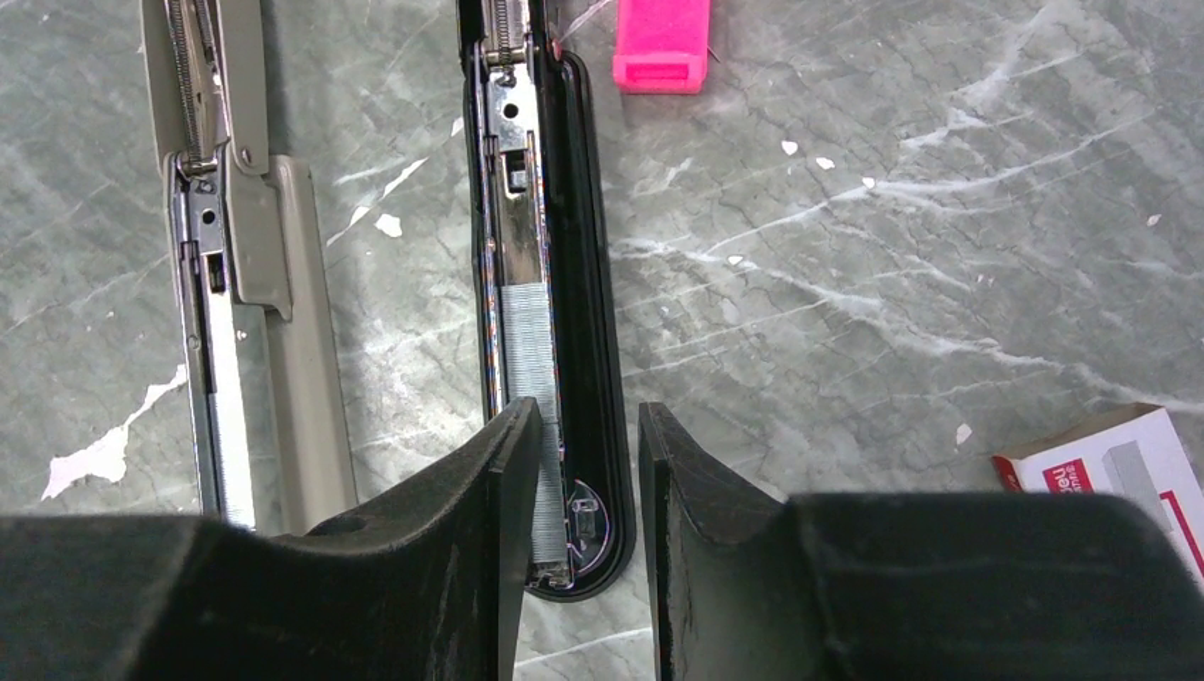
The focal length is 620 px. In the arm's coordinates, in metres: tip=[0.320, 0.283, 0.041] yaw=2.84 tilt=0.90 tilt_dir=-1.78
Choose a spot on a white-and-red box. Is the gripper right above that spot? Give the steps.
White-and-red box: pixel (1118, 454)
Where the gripper would land: (597, 410)
Offset right in the image ~ 0.131 m
Offset up in the image ~ -0.011 m
Image right, in the arm's axes = (cos(yaw), sin(yaw)) = (cos(2.84), sin(2.84)) = (-0.955, 0.297)
Image up, in the arm's axes = (-sin(yaw), cos(yaw)) = (-0.297, -0.955)
Move = offset right * image right + offset up * image up = 0.131 * (-0.955, 0.297) + (-0.011) * (-0.297, -0.955) = (-0.122, 0.049) m
Target = tip + move = (0.320, 0.283) + (-0.122, 0.049) = (0.198, 0.332) m
Length of the move = sqrt((-0.122)**2 + 0.049**2) = 0.131 m
Lined up (within 0.02 m)? 0.131 >= 0.02, so no
